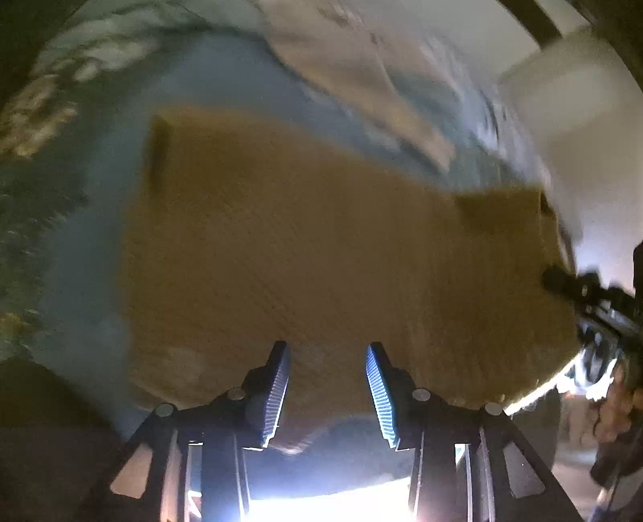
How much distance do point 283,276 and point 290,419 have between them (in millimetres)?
133

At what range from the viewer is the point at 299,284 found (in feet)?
0.752

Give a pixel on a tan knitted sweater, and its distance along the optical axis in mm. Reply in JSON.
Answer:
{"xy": [322, 261], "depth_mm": 242}

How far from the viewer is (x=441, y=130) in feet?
1.332

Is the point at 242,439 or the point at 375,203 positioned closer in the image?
the point at 242,439

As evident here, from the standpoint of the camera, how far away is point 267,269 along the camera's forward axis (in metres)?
0.220

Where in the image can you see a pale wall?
(595,141)

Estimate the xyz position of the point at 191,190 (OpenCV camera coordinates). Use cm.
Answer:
(-12.8, -8.6, 20.3)

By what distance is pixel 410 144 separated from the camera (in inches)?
13.59

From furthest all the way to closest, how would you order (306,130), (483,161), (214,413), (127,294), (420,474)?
(483,161) > (306,130) > (127,294) > (214,413) > (420,474)

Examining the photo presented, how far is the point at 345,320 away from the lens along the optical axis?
0.785ft

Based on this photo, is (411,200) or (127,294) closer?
(127,294)

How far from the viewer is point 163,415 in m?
0.062

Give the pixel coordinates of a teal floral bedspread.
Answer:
(72, 261)

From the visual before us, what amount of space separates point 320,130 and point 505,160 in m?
0.580

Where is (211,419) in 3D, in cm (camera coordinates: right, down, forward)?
(-3.8, 4.7, 6.6)

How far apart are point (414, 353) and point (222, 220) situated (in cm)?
24.5

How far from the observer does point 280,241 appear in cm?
23.0

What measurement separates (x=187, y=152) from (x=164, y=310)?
0.164 meters

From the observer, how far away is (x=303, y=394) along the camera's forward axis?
0.209 m
